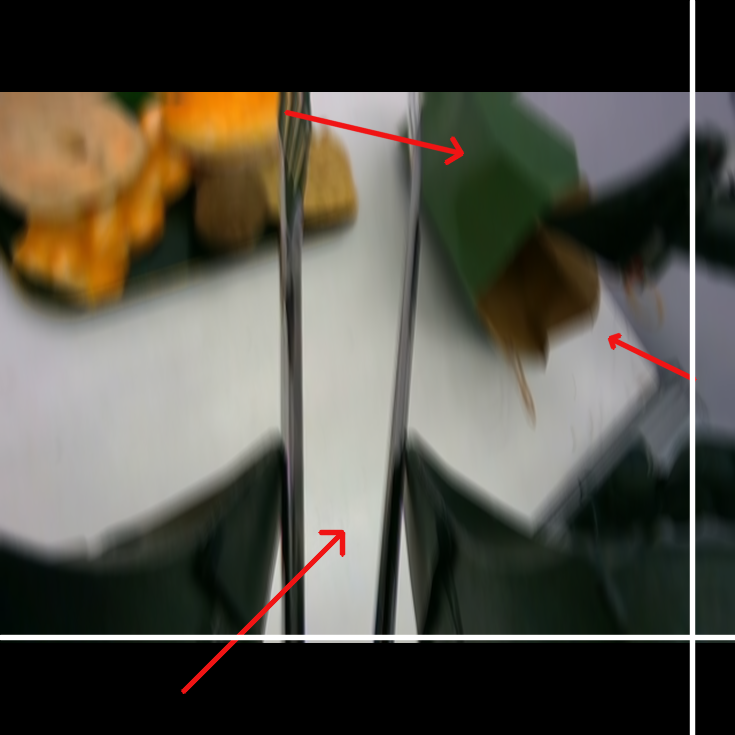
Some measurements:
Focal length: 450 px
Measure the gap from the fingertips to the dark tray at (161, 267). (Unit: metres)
0.304 metres
